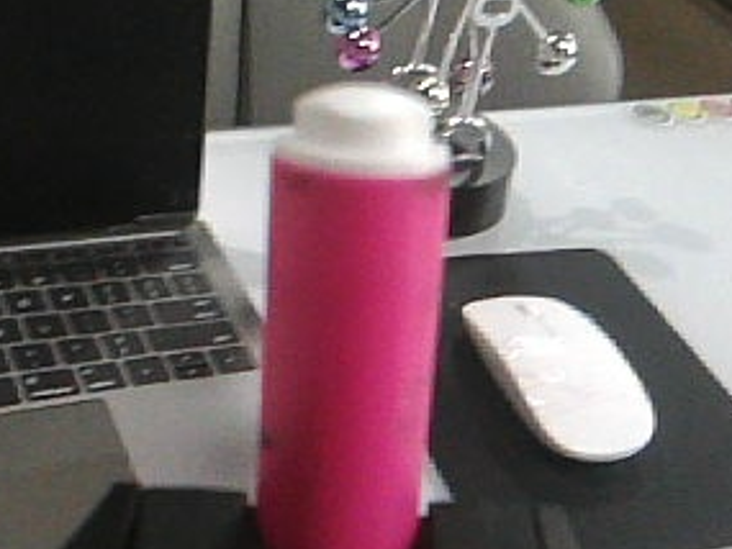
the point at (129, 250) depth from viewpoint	58.9 centimetres
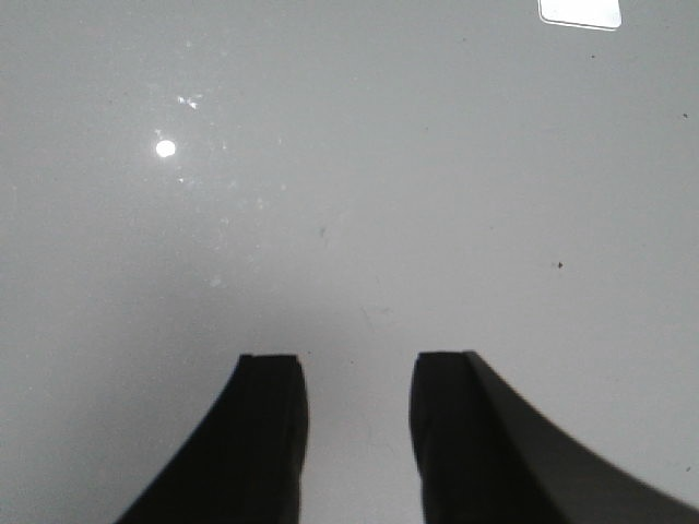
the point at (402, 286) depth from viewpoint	32.5 centimetres
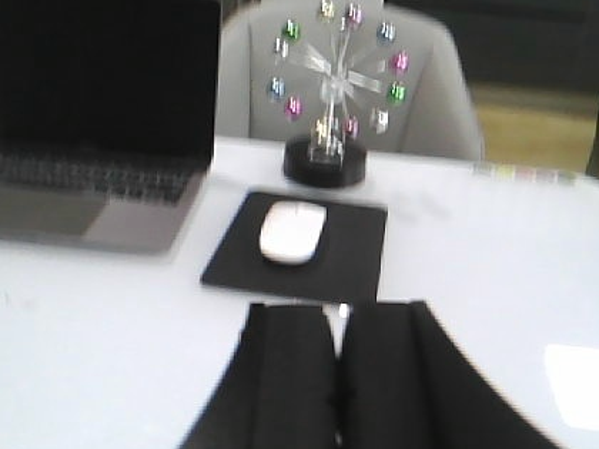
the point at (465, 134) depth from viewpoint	99.3 centimetres
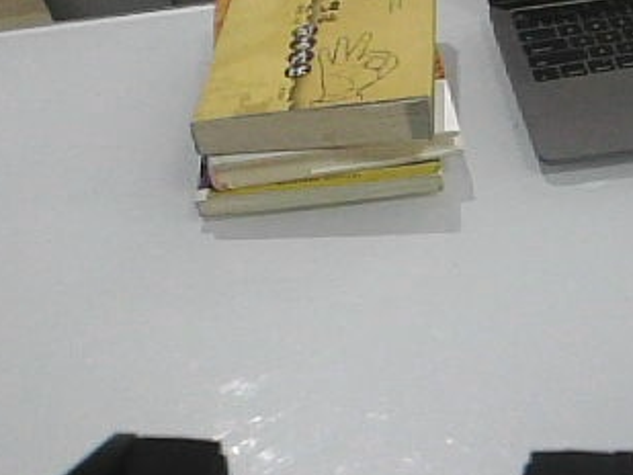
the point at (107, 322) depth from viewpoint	57.2 centimetres
